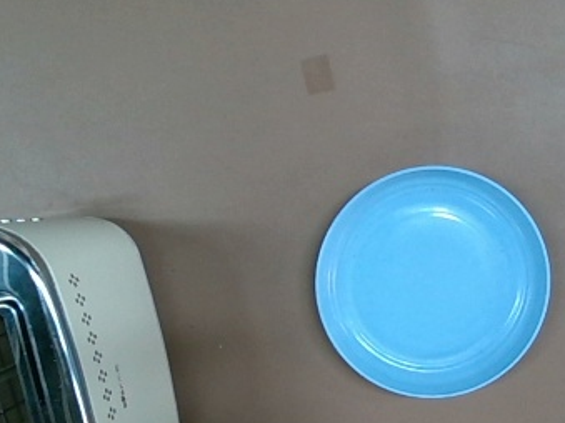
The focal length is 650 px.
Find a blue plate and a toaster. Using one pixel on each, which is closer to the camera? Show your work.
Blue plate: at (432, 268), depth ~ 56.0 cm
Toaster: at (32, 313), depth ~ 38.8 cm
Compare the depths: 38.8 < 56.0
Answer: toaster
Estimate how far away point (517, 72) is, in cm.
54.5
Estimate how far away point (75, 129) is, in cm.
54.9
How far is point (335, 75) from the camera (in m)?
0.54
